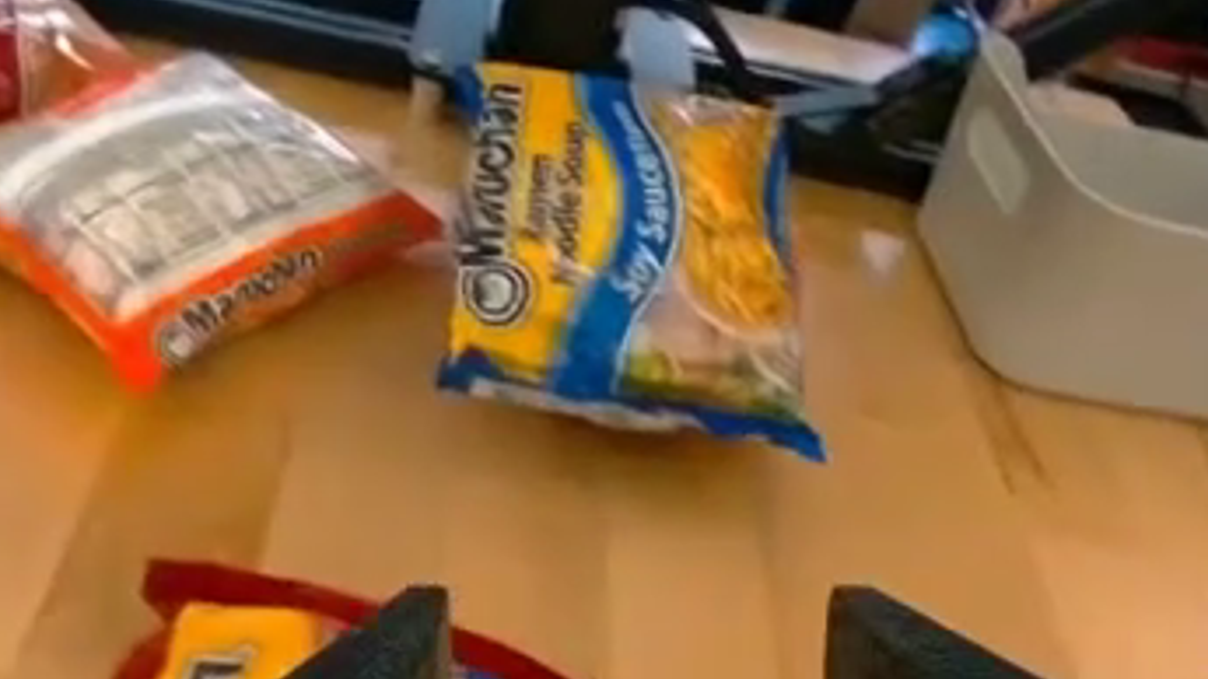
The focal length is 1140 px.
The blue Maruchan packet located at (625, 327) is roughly 0.104 m across.
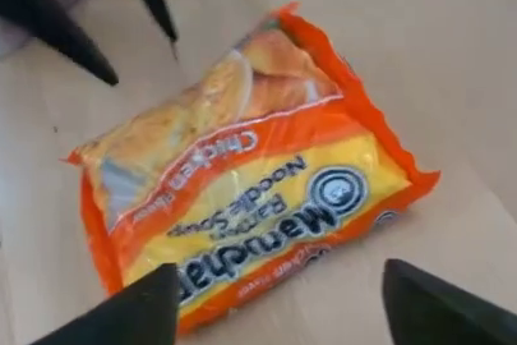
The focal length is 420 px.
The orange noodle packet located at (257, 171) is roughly 0.138 m across.
